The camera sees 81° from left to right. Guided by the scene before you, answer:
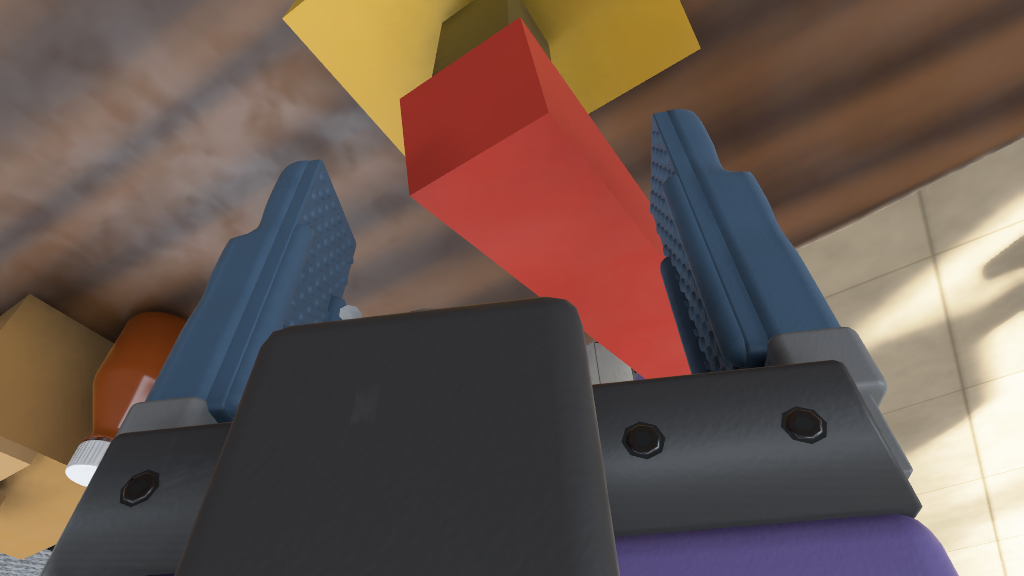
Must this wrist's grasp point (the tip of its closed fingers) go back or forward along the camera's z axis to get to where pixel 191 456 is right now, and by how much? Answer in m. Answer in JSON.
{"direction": "back", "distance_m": 0.080}

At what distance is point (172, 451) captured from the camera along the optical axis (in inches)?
3.03

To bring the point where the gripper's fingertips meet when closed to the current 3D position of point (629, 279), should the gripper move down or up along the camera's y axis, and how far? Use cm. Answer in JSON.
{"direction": "down", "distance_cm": 2.4}

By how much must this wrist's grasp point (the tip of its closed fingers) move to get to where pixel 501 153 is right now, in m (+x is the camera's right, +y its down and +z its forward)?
(0.002, -0.008, 0.000)

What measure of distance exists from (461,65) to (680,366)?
18.6 centimetres

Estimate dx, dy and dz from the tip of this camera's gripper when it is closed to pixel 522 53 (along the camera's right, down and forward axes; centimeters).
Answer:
(0.8, -3.6, 0.6)

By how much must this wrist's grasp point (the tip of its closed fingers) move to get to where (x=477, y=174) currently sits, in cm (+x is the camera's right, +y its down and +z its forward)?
(-0.4, -0.3, 0.5)

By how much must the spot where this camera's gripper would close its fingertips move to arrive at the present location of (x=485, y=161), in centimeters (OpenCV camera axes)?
(-0.2, -0.6, 0.2)

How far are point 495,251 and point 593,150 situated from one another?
43mm

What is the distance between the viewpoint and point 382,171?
0.336 meters

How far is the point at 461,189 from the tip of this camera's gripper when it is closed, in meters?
0.013

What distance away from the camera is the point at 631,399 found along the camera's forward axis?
73 mm

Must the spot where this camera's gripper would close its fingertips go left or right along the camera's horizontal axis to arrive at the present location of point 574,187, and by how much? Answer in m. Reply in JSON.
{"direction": "right", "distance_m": 0.023}

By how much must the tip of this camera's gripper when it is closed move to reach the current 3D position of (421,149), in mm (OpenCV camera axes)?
(-20, -12, 13)

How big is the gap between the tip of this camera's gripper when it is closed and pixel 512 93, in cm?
2.4

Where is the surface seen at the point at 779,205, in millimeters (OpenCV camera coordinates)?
(158, -49, 356)

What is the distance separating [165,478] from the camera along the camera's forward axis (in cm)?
7.4

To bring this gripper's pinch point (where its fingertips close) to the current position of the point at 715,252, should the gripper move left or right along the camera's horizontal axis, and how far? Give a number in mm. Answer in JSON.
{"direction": "right", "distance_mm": 40}

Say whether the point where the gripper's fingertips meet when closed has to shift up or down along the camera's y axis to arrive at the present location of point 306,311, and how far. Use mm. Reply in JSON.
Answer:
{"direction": "down", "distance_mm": 32}

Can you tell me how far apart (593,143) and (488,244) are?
0.045 metres
